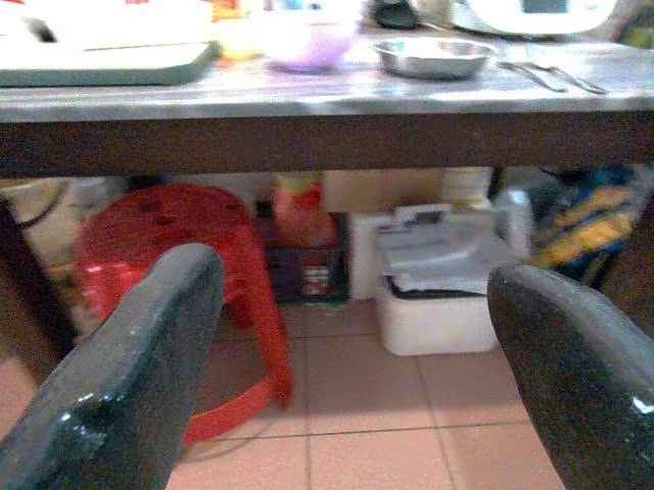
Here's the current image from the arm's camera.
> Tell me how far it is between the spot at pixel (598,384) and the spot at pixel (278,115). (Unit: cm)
43.2
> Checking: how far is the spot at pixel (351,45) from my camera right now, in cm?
55.2
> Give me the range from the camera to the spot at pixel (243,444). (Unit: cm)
89.0
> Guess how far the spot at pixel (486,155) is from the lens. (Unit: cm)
53.1
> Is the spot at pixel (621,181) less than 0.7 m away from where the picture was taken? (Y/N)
N.
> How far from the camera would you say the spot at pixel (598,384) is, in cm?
6.4
